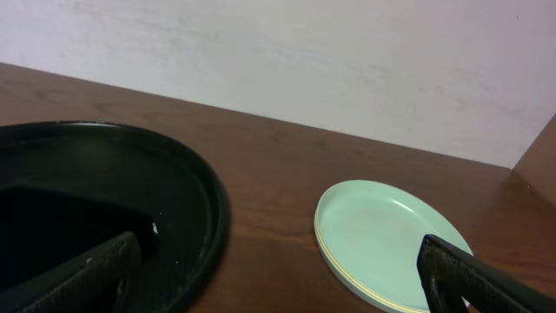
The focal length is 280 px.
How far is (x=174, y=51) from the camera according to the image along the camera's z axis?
54.7cm

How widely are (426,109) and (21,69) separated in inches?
33.27

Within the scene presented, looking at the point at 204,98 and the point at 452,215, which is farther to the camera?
the point at 204,98

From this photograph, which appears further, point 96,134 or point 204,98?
point 204,98

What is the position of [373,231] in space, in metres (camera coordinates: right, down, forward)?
(0.124, 0.097, 0.356)

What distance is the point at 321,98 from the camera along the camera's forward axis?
0.58 metres

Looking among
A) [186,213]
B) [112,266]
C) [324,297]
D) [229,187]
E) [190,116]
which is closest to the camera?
[112,266]

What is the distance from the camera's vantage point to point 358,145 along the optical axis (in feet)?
1.90

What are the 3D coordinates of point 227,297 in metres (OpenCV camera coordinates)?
(-0.044, 0.129, 0.254)

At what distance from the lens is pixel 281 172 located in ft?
1.44

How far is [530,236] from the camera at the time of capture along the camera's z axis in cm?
42.3

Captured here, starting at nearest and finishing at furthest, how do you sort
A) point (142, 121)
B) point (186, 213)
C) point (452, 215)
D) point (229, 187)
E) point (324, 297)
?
1. point (324, 297)
2. point (186, 213)
3. point (229, 187)
4. point (452, 215)
5. point (142, 121)

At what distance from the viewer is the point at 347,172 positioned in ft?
1.57

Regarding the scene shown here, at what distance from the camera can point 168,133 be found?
0.47 metres

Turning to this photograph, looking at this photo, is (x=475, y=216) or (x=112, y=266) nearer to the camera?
(x=112, y=266)

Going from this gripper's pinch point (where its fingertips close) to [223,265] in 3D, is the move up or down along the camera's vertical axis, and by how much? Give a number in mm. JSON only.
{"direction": "down", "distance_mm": 76}

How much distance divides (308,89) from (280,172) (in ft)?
0.71

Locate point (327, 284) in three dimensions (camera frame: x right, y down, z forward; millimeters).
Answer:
(53, 131, 285)

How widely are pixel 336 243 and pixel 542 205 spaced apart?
1.505 feet

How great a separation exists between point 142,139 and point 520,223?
1.988ft

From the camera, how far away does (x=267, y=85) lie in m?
0.57

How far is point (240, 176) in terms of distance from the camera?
41.2 centimetres

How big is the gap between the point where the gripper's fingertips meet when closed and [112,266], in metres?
0.05

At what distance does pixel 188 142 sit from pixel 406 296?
1.212ft

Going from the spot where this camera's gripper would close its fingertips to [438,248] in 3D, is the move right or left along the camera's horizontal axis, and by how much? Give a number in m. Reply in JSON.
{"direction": "right", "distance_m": 0.050}

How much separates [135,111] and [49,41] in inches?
9.70

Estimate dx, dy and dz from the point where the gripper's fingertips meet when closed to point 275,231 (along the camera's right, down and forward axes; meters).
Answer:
(0.001, 0.055, 0.239)
